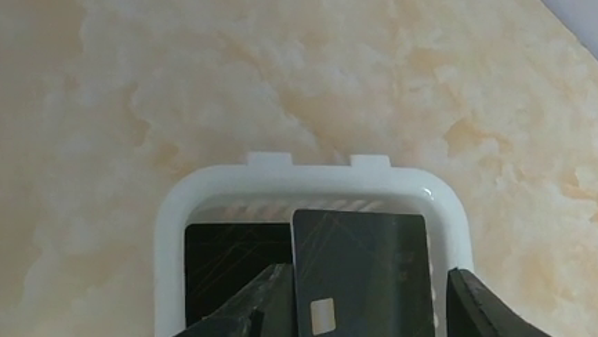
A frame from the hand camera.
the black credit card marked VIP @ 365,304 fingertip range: 1.6 inches
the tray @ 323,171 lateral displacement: 0.6 inches left
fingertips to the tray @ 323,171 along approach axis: 2.3 inches
